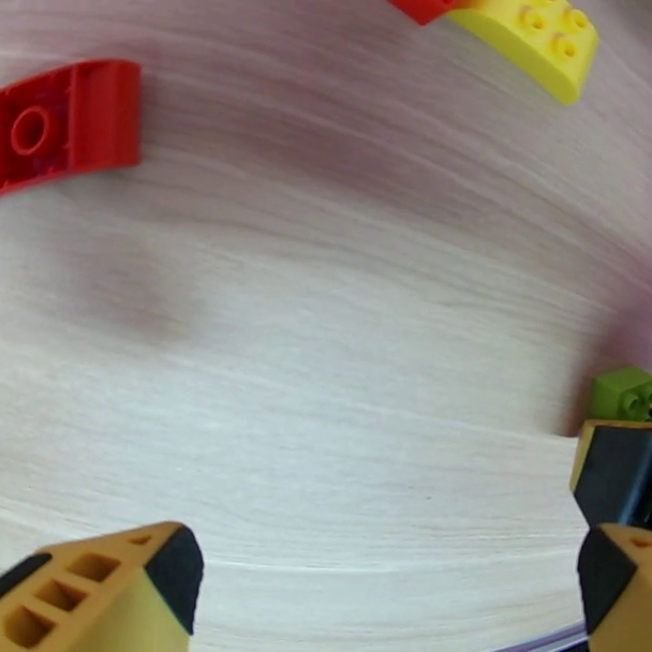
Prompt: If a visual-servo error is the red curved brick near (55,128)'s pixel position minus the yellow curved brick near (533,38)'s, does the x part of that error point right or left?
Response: Left

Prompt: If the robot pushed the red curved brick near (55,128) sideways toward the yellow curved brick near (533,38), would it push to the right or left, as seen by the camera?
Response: Right

